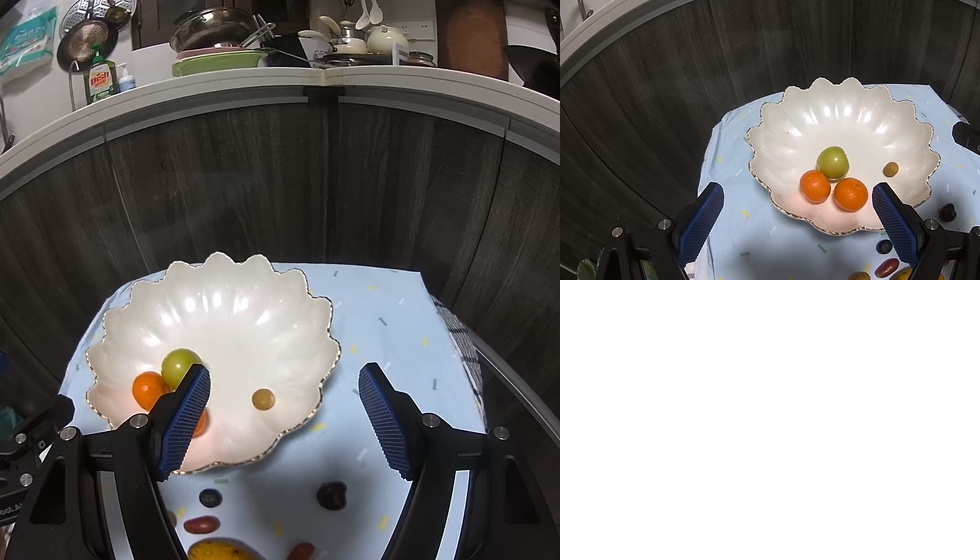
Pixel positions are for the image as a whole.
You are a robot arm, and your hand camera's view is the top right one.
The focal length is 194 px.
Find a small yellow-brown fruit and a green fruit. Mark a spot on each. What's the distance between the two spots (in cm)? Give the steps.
Small yellow-brown fruit: pixel (891, 169), depth ~ 26.5 cm
Green fruit: pixel (832, 162), depth ~ 25.5 cm
Difference across the image ~ 9.5 cm
Depth difference = 26.5 - 25.5 = 1.0 cm
Straight-line distance = sqrt(difference across the image**2 + depth difference**2) = sqrt(9.5**2 + 1.0**2) = 9.6 cm
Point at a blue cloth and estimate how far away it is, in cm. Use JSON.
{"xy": [768, 263], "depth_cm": 20.5}
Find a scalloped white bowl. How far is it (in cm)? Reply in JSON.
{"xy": [841, 118], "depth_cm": 36.2}
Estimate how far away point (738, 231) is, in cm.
23.7
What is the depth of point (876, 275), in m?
0.18
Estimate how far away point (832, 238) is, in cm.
22.7
